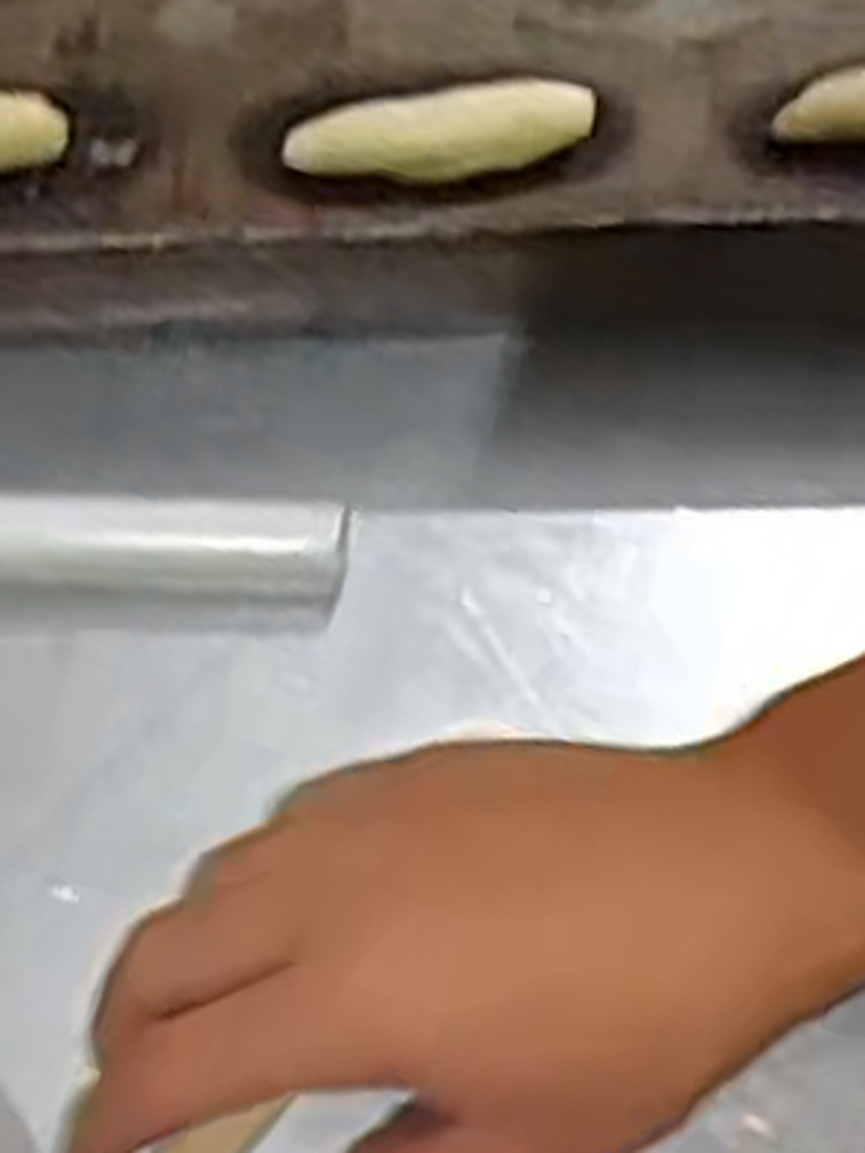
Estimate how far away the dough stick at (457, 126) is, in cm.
45.5
